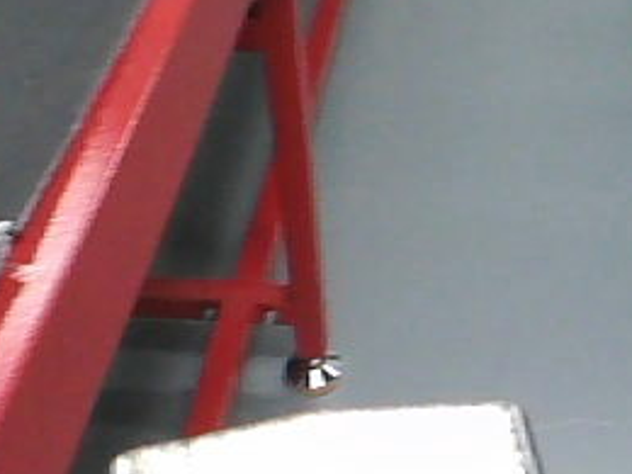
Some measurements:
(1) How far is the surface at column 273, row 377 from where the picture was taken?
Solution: 1.80 metres.
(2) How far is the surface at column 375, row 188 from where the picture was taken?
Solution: 2.01 metres.
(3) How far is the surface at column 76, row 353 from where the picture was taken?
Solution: 0.68 metres.
